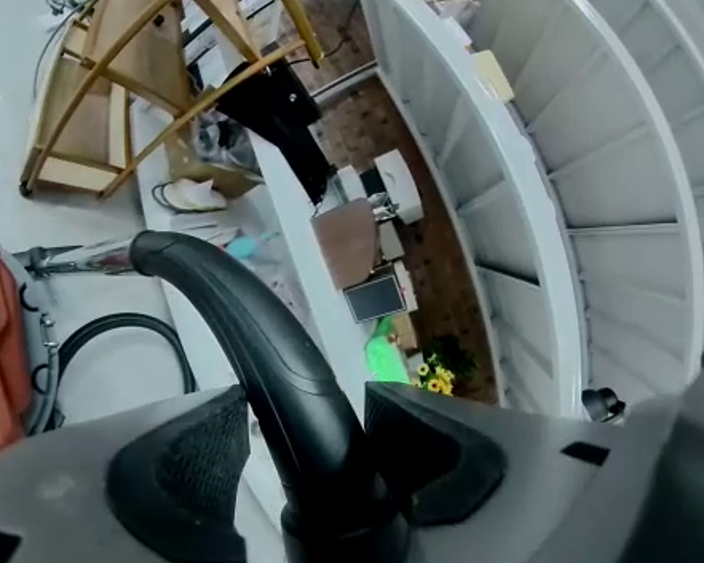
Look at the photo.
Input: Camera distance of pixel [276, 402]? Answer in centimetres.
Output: Around 8.0 centimetres.
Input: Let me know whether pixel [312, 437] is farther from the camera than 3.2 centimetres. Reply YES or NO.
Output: YES.
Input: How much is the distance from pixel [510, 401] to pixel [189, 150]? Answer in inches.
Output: Around 59.3 inches.
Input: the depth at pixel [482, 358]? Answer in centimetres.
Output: Around 105.9 centimetres.
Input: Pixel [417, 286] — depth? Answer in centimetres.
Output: Around 107.3 centimetres.
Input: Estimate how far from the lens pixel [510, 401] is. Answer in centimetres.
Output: Around 92.5 centimetres.
